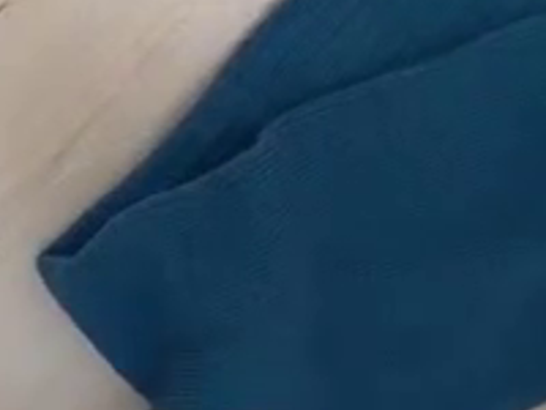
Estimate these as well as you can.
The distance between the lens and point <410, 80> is 18.9cm.
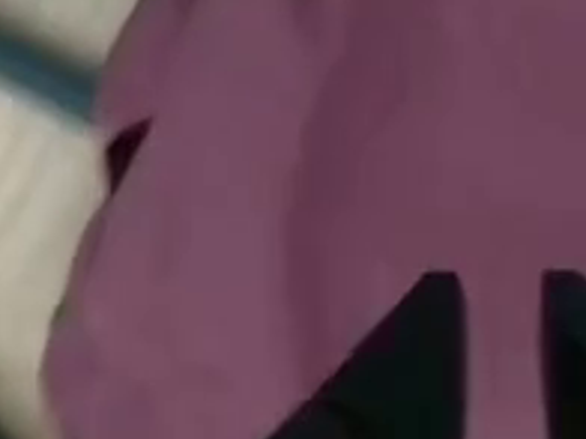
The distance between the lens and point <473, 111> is 17.1cm.
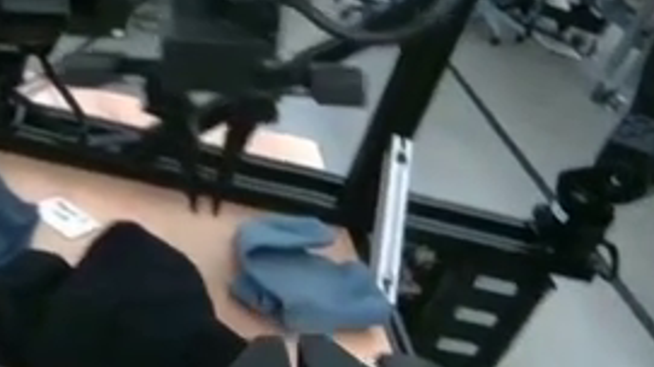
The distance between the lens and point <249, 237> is 63.1cm.
